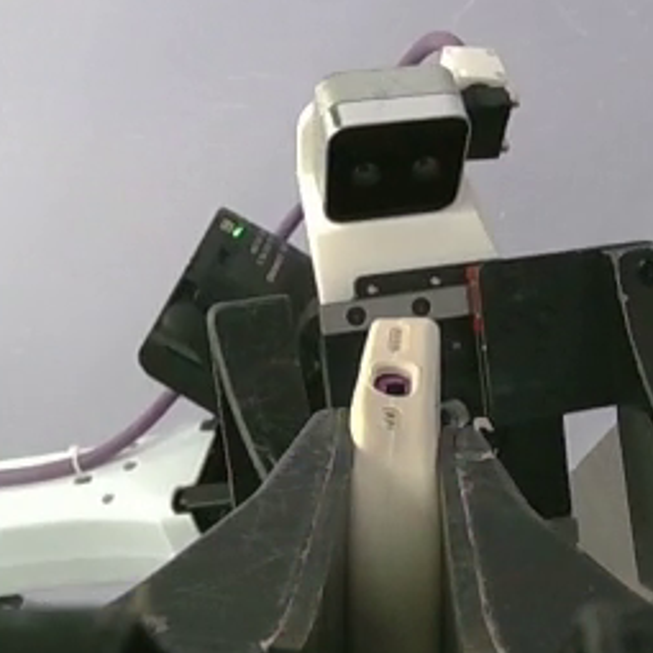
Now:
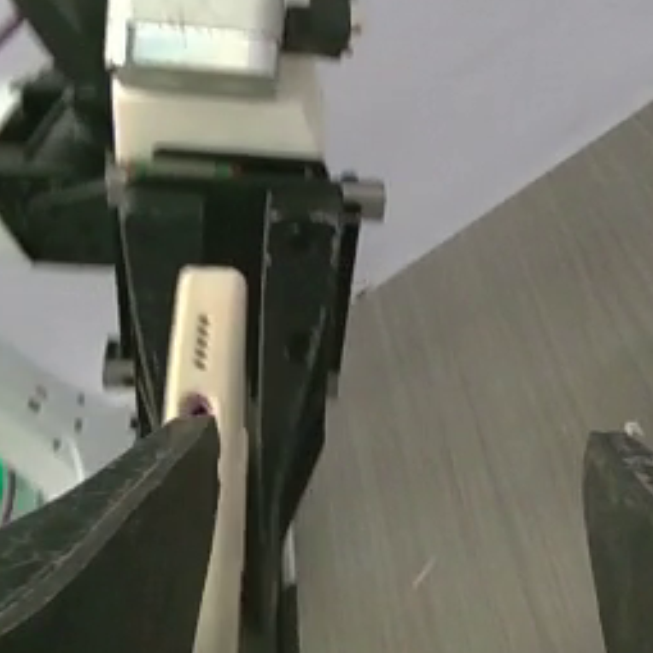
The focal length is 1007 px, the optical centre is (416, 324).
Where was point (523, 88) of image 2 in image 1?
hidden
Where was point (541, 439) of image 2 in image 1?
out of view
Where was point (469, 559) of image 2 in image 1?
out of view
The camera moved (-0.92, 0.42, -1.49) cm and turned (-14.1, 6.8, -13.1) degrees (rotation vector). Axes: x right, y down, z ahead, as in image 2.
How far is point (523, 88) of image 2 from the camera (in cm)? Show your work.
Match in image 1: hidden, so can't triangulate
Estimated depth ≈ 86.3 cm
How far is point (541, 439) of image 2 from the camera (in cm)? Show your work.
Match in image 1: out of view, so can't triangulate
Estimated depth ≈ 63.8 cm
